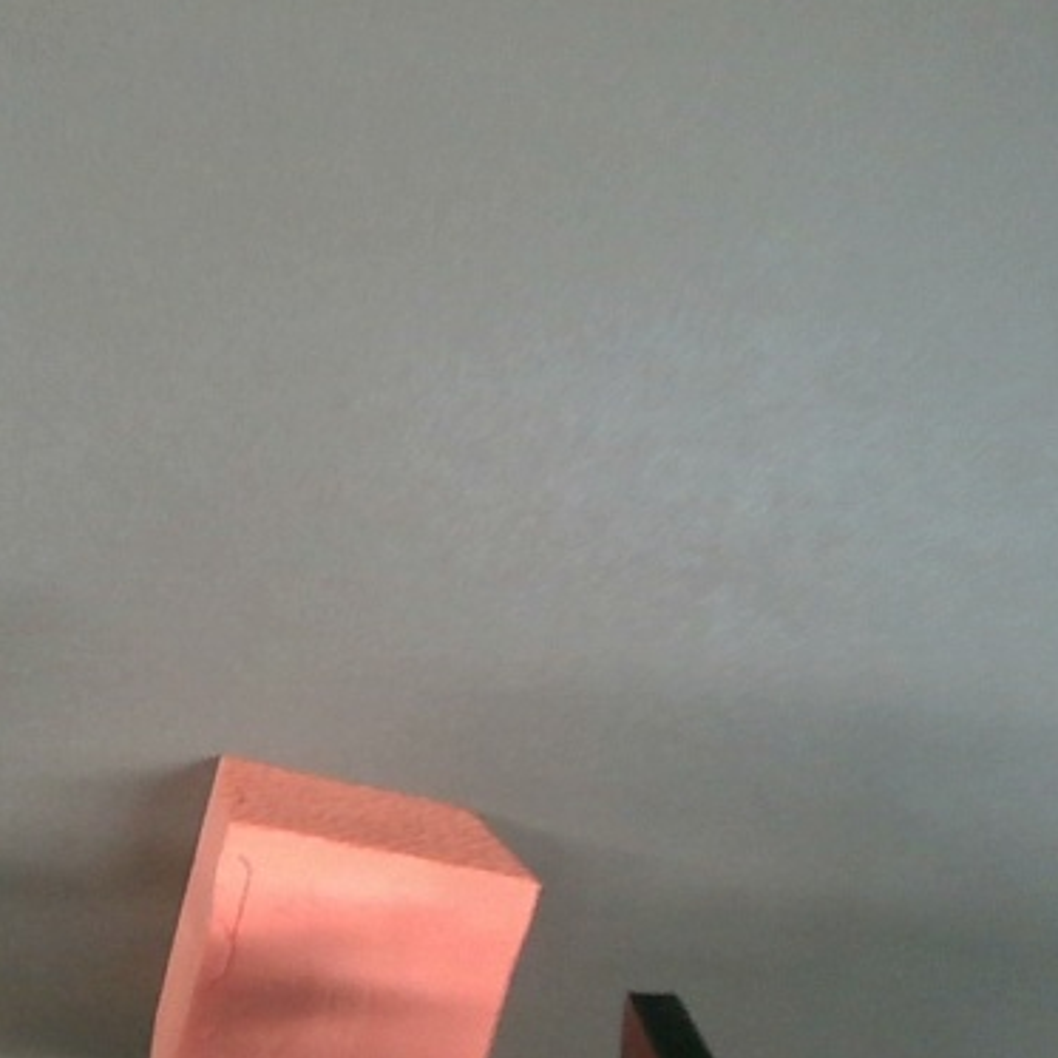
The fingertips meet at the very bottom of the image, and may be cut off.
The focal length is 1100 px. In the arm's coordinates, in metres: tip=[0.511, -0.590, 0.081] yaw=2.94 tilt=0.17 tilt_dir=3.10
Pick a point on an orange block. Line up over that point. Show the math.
Orange block: at (355, 917)
Going straight down, the gripper lands at: (285, 989)
Error right in the picture ≈ 0.013 m
Error up in the picture ≈ 0.012 m
Picture right, in the arm's axes = (cos(yaw), sin(yaw)) = (cos(2.94), sin(2.94)) = (-0.980, 0.200)
Picture up, in the arm's axes = (-sin(yaw), cos(yaw)) = (-0.200, -0.980)
Move = error right × picture right + error up × picture up = 0.013 × (-0.980, 0.200) + 0.012 × (-0.200, -0.980) = (-0.015, -0.009) m
Goal = tip + move = (0.511, -0.590) + (-0.015, -0.009) = (0.496, -0.599) m
Length of the move = √((-0.015)² + (-0.009)²) = 0.017 m
Already lined up (within 0.02 m)? 0.017 < 0.02, so yes
